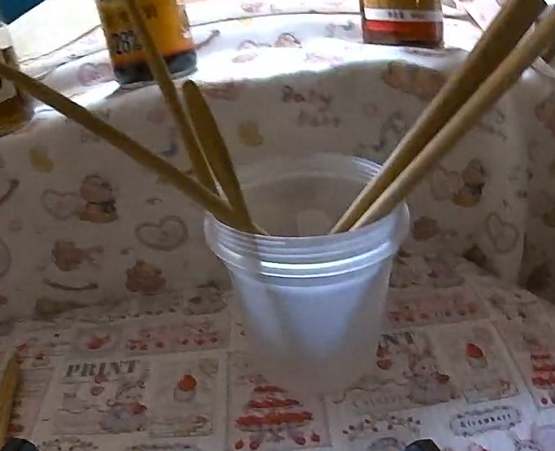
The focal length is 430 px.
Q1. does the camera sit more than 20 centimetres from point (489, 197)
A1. Yep

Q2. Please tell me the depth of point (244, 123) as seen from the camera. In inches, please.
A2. 10.2 inches

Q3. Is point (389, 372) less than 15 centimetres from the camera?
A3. Nope

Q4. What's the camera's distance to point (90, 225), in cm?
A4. 27.3 centimetres

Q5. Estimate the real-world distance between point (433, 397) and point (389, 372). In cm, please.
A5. 3.0 centimetres

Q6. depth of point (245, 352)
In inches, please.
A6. 10.0 inches

